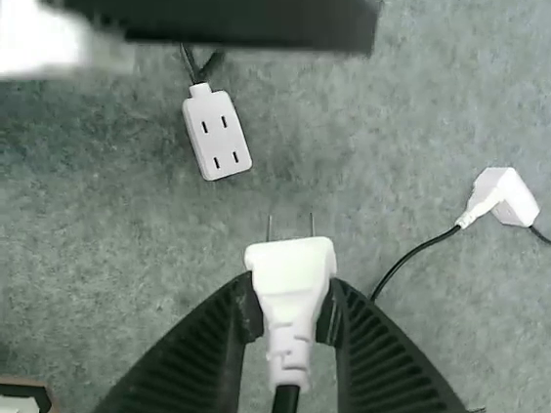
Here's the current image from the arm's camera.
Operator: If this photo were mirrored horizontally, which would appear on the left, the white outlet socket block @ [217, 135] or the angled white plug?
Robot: the angled white plug
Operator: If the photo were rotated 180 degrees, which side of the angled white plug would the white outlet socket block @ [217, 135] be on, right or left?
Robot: right
